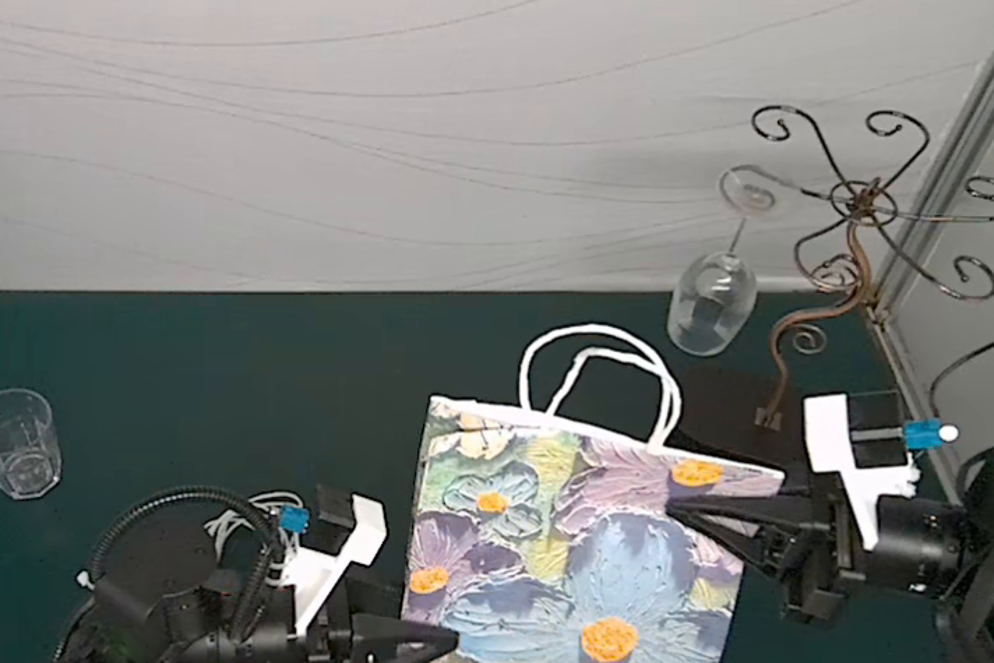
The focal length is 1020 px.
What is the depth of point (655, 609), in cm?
65.5
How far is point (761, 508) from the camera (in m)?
0.585
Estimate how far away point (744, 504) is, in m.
0.592
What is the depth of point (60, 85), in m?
1.040
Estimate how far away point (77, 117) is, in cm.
106.8
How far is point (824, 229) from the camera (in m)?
0.846
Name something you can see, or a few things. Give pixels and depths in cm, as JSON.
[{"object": "wine glass", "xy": [714, 296], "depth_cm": 95.4}]
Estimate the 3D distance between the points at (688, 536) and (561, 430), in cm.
11.3
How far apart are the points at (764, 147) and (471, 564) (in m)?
0.505
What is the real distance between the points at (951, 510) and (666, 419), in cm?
17.6
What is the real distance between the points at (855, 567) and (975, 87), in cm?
73.9
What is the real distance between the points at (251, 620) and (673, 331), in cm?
53.2
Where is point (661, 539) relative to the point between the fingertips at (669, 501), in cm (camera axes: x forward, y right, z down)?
1.6, -0.1, 2.5
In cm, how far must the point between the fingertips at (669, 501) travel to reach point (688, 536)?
3.1
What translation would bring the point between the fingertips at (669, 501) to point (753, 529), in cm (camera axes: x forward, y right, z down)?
0.7, 5.3, 1.8
